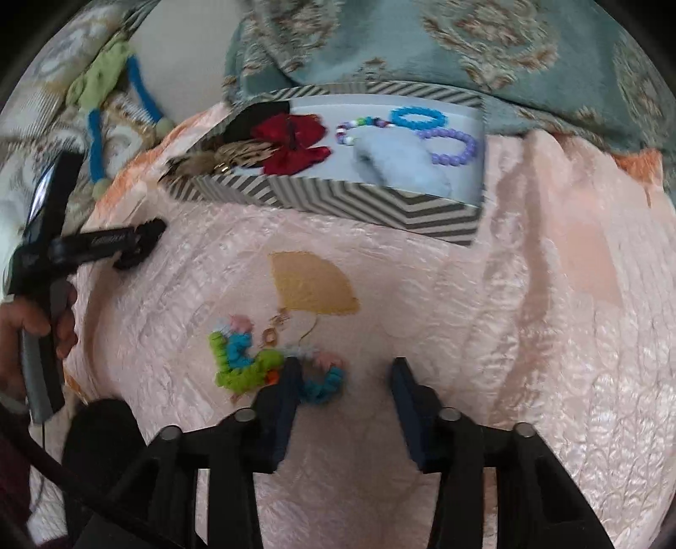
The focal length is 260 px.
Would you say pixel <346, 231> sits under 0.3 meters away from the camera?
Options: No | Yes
Yes

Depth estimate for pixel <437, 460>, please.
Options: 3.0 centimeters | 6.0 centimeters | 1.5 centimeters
6.0 centimeters

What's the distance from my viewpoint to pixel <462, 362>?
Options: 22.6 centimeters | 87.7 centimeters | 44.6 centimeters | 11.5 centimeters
11.5 centimeters

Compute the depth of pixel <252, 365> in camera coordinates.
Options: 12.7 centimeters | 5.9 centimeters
12.7 centimeters

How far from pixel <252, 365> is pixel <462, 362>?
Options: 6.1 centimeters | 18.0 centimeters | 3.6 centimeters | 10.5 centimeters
10.5 centimeters

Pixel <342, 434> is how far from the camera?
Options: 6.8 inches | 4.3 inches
4.3 inches

